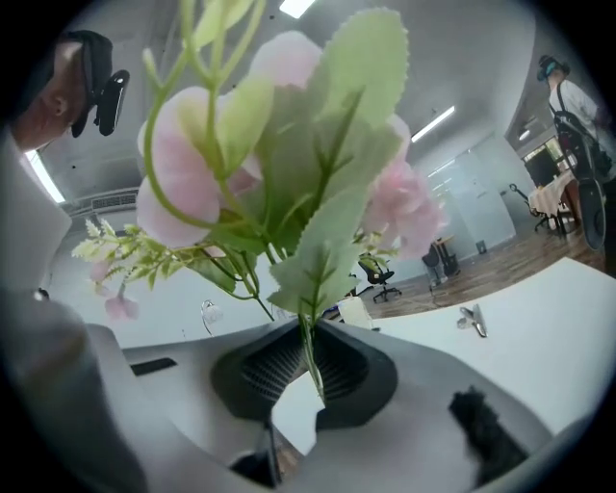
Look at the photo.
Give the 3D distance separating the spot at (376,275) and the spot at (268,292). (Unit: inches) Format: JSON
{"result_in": 98.7}
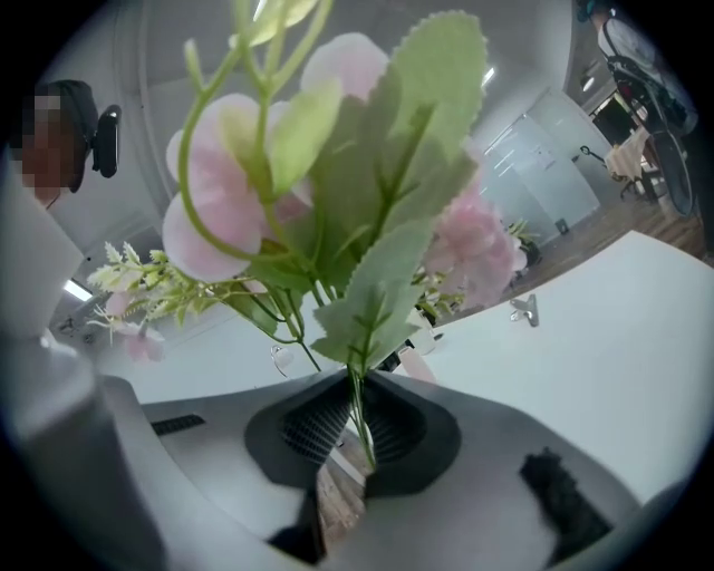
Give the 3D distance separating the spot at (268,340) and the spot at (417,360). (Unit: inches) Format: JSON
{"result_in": 112.4}
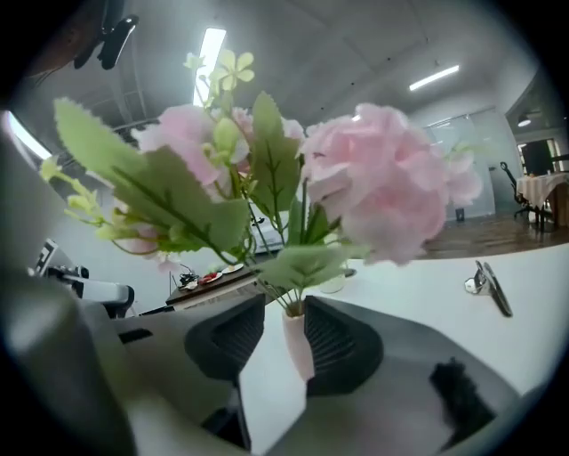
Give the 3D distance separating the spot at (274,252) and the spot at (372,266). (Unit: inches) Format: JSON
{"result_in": 30.1}
